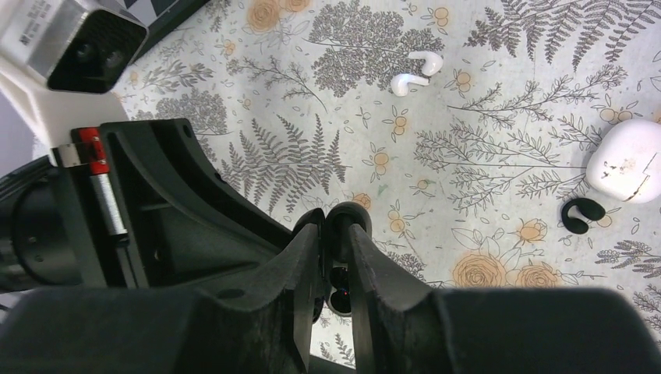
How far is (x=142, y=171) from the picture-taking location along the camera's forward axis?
0.462 ft

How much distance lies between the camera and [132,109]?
417 millimetres

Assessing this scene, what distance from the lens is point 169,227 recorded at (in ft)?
0.518

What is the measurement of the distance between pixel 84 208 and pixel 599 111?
32.4 cm

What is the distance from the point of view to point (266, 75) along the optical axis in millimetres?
346

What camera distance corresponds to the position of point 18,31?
13.5 cm

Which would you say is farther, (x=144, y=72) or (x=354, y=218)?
(x=144, y=72)

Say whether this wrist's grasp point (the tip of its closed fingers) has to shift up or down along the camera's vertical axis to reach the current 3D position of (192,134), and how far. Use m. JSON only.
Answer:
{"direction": "up", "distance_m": 0.051}

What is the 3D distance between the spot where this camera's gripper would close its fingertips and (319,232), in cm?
2.7

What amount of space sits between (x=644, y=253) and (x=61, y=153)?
349 millimetres

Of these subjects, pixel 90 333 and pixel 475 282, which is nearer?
pixel 90 333

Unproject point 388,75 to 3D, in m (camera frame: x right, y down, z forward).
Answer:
(0.049, -0.103, 0.301)

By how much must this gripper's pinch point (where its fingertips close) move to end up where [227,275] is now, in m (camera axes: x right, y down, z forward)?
(-0.051, 0.023, 0.015)

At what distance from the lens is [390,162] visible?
0.301m

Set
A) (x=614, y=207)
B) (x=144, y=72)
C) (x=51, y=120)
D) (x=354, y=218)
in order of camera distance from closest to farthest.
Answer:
(x=51, y=120), (x=354, y=218), (x=614, y=207), (x=144, y=72)

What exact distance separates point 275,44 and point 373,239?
0.716 ft

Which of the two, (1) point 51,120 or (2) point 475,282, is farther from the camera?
(2) point 475,282

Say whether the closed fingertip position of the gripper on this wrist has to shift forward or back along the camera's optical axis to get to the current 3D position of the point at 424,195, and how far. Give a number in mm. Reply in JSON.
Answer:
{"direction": "forward", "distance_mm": 140}

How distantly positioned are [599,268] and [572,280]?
2.0 centimetres

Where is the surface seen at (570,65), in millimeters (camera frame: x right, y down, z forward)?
(178, -94, 250)

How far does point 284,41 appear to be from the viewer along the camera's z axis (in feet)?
1.111

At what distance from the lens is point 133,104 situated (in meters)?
0.416

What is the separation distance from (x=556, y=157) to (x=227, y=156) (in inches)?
12.01

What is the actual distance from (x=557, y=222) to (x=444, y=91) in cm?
13.6

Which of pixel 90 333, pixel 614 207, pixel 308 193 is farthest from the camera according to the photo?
pixel 308 193

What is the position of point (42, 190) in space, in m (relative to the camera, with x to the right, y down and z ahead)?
(-0.138, 0.000, 0.158)

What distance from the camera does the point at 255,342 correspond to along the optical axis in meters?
0.050
